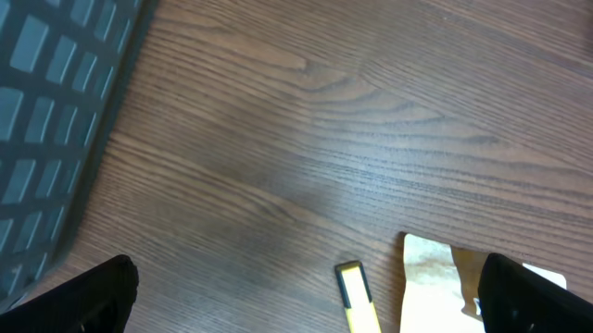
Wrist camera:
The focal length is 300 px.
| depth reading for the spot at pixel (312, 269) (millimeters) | 267 |
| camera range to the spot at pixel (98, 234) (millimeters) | 261 |
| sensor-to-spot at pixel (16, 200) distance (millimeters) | 169 |
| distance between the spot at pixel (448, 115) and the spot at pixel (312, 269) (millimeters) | 187 |
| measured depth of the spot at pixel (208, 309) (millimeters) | 263 |
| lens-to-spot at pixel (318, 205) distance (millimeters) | 268 |
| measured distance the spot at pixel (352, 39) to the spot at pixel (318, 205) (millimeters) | 154 |
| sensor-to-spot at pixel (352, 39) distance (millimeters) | 273 |
